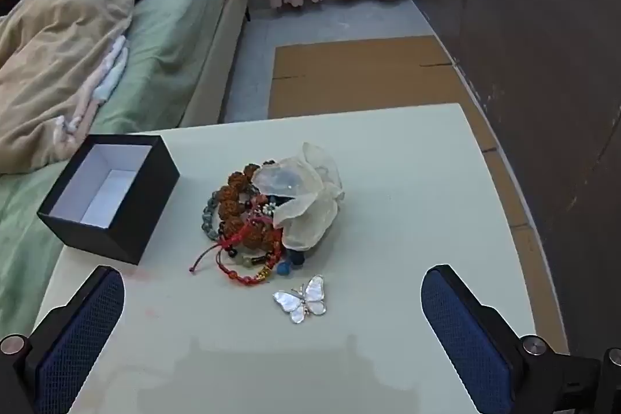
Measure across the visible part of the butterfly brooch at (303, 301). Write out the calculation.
Physical span: about 3.2 cm
Edge pixels: (283, 310), (323, 293)
Span in pixels = sqrt((323 - 283)^2 + (310 - 293)^2) = 43 px
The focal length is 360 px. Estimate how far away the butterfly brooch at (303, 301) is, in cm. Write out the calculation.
Depth = focal length * physical span / span in pixels = 360 * 3.2 / 43 = 26.8 cm
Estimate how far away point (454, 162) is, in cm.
31.0
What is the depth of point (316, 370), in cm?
21.8
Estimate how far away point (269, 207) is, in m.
0.290
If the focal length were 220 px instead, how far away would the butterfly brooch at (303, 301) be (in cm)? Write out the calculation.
Depth = focal length * physical span / span in pixels = 220 * 3.2 / 43 = 16.4 cm
